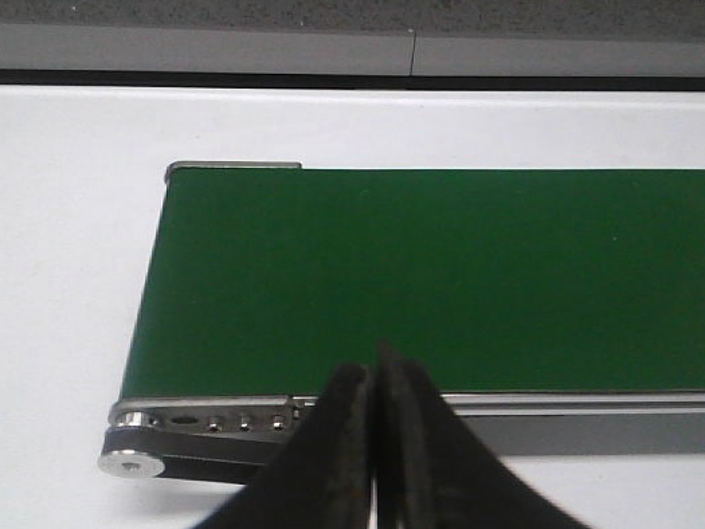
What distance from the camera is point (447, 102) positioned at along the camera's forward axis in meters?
0.553

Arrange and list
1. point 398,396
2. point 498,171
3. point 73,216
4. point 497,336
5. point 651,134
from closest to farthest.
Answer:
point 398,396 → point 497,336 → point 498,171 → point 73,216 → point 651,134

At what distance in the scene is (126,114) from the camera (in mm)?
528

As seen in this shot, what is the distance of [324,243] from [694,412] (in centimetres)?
20.5

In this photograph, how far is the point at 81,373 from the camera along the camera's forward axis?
1.265ft

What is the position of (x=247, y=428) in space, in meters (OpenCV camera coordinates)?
(-0.047, 0.075, 0.304)

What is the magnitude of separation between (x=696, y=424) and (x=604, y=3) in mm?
316

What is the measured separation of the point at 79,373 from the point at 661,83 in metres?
0.517

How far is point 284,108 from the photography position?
1.777 ft

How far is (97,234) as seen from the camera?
17.69 inches

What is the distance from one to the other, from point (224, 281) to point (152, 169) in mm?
185

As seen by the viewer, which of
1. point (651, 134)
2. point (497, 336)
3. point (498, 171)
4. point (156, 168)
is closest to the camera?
point (497, 336)

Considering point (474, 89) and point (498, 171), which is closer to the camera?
point (498, 171)

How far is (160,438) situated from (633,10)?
1.490ft

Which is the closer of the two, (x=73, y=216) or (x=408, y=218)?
(x=408, y=218)

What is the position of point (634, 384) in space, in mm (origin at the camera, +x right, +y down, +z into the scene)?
(133, 57, 312)

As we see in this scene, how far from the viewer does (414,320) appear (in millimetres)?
331

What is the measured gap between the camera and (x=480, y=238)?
14.42 inches

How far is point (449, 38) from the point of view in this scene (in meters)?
0.526

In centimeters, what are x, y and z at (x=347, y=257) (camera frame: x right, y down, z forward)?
(-0.3, -0.4, 35.6)

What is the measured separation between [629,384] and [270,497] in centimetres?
28.0

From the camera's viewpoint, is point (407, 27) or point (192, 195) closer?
point (192, 195)

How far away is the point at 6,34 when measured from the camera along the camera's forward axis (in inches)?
20.38
